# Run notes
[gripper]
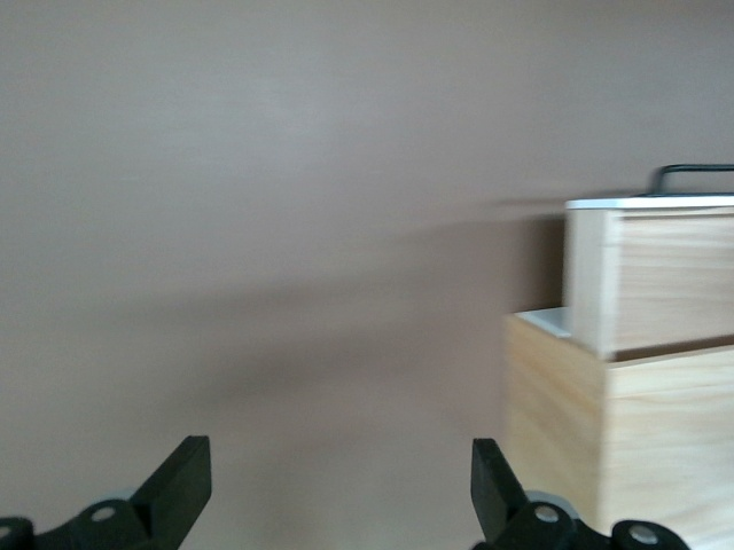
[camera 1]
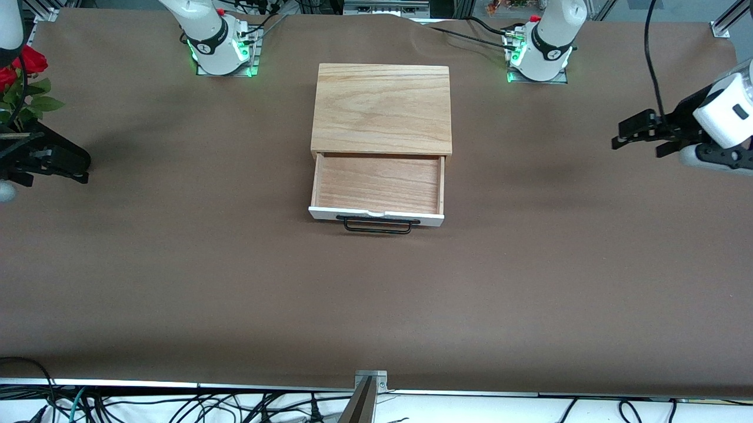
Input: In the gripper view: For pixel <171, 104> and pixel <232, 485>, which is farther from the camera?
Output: Of pixel <171, 104> and pixel <232, 485>, the one sitting further away is pixel <232, 485>.
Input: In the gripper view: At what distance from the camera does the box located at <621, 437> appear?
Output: The camera sees the box located at <621, 437> at a depth of 44.8 centimeters.
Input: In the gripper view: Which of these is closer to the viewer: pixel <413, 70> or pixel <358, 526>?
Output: Measured from the camera, the closer of pixel <413, 70> and pixel <358, 526> is pixel <413, 70>.
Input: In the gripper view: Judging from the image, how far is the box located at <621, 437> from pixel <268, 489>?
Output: Measured in 3D, the distance from the box located at <621, 437> to pixel <268, 489> is 43.9 centimeters.
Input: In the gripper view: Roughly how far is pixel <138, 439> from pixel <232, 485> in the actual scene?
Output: The segment joining pixel <138, 439> and pixel <232, 485> has a length of 13.5 centimeters.
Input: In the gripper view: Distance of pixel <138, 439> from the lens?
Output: The depth of pixel <138, 439> is 54.8 centimeters.
